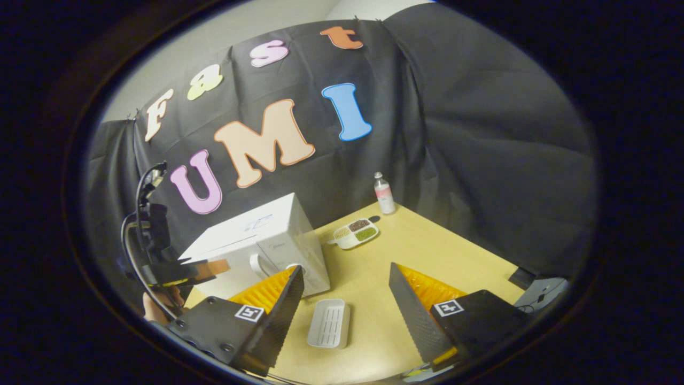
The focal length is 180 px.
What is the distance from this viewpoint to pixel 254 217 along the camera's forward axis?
449 mm

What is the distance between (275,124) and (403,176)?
656 mm

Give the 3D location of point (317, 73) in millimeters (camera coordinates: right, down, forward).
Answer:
(-107, -613, 556)

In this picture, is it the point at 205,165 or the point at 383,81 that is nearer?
the point at 205,165

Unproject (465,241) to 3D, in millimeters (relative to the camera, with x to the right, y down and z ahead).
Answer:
(348, 146, 374)

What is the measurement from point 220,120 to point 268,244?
628 mm

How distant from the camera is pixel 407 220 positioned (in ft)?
1.933

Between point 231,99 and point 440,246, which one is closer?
point 440,246

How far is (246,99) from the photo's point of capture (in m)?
0.517

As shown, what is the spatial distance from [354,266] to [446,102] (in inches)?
33.51

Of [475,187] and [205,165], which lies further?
[475,187]

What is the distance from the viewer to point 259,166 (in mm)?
629

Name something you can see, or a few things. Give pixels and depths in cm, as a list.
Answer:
- light yellow wooden desk (427, 251): 41.5 cm

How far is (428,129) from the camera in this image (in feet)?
2.473

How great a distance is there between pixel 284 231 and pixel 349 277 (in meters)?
0.254

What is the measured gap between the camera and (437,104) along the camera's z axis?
0.611m

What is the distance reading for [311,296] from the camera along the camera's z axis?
0.397 m

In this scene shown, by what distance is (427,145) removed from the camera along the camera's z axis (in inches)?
31.76
